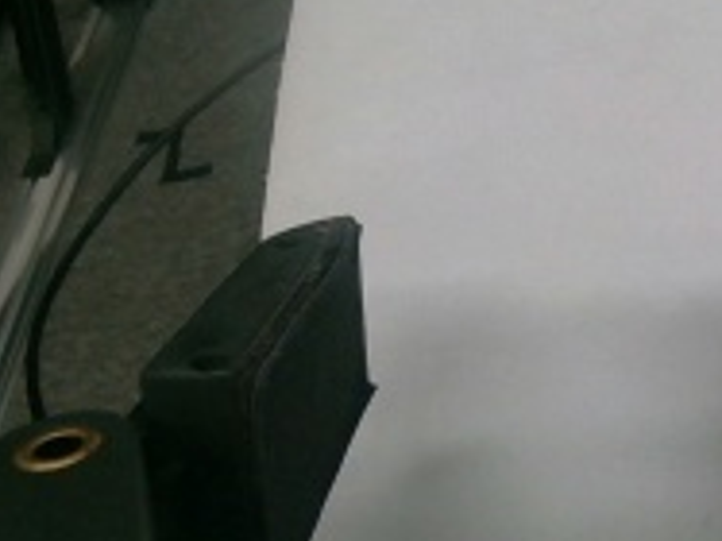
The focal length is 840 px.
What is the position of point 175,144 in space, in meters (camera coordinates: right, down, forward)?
(-0.229, -0.162, 1.137)

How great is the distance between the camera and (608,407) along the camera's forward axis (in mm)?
119

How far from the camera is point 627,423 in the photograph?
117mm

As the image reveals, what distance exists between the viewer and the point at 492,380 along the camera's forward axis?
0.128 m

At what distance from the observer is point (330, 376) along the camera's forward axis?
89 millimetres

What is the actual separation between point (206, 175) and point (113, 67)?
29.5 cm

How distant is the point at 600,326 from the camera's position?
0.126 metres

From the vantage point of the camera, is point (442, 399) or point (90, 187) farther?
point (90, 187)

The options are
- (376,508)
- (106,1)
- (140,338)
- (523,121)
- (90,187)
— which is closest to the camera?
(376,508)

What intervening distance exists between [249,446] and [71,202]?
112.2cm

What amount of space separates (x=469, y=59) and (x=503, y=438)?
80mm

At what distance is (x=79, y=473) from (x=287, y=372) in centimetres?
1.8

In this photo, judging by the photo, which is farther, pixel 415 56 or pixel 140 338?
pixel 140 338

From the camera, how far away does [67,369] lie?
991 mm

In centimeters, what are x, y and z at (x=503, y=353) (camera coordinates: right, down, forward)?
(2.2, 1.3, 12.9)

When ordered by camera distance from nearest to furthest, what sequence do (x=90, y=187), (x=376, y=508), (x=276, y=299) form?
1. (x=276, y=299)
2. (x=376, y=508)
3. (x=90, y=187)

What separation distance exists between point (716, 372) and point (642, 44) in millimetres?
70

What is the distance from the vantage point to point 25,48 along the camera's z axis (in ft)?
4.078

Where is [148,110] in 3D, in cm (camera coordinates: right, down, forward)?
(-27.6, -21.6, 119.4)

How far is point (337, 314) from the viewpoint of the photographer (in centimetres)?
9.1

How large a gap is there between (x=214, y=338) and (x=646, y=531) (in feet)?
0.218

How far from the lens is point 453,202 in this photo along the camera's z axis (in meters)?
0.148

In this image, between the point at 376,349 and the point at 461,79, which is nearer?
the point at 376,349
